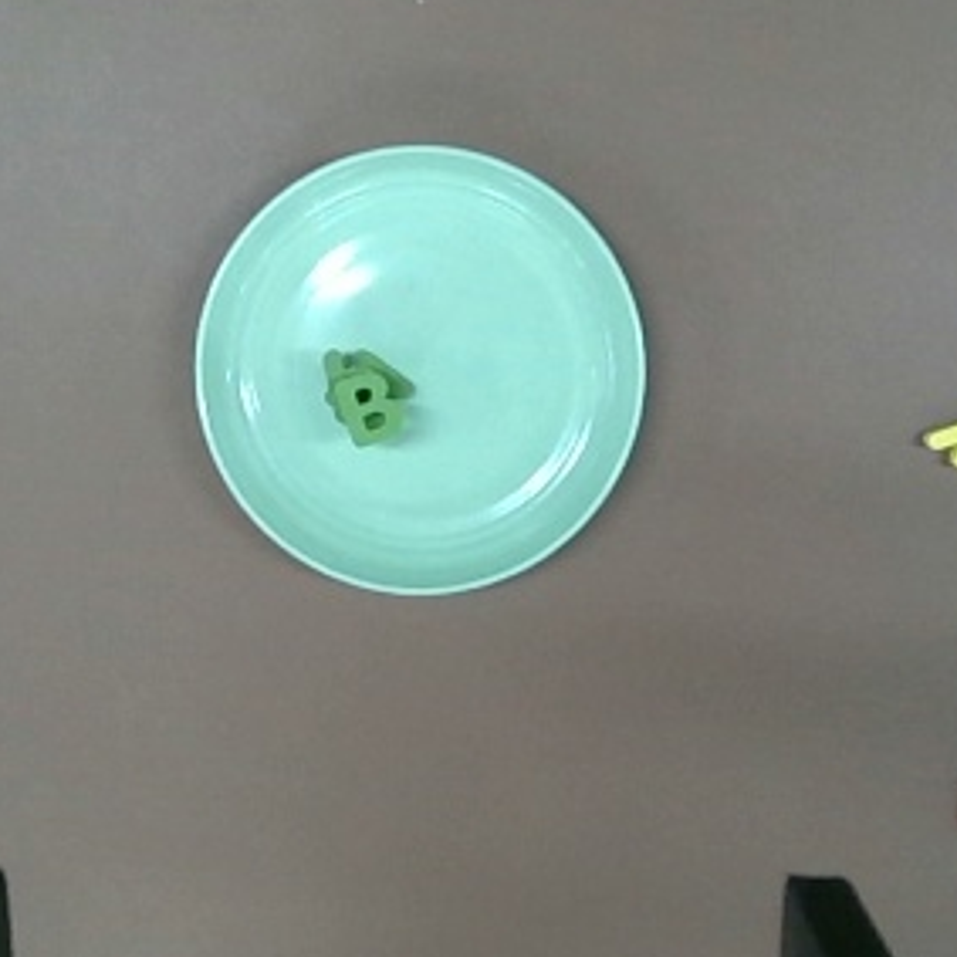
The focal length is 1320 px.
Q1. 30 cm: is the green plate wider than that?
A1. nope

